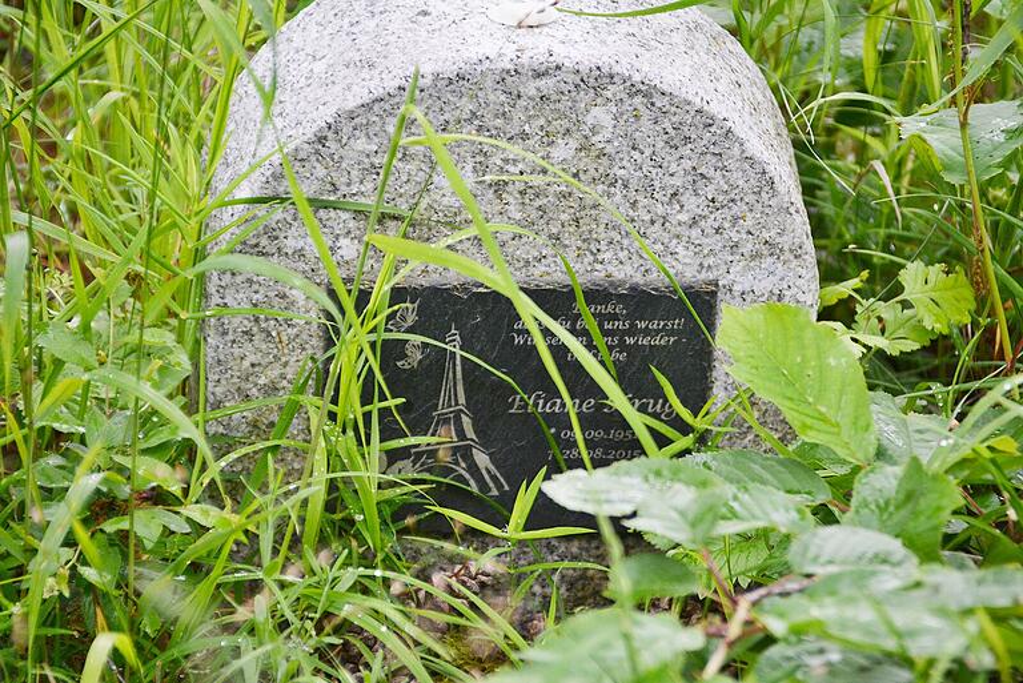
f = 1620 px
- Quick one: the green leaf at pixel (x=677, y=501) or the bramble leaf at pixel (x=802, y=376), which is farther out from the camera?
A. the bramble leaf
B. the green leaf
- A
- Find the real distance, not the image one, between the green leaf at pixel (x=677, y=501) and the black stone plaque at pixel (x=509, y=412).
A. 13.9 inches
B. 23.3 inches
C. 8.3 inches
- A
- Estimate the camera's range to the black stone plaque.
A. 19.3 inches
B. 40.5 inches
C. 85.0 inches
- B
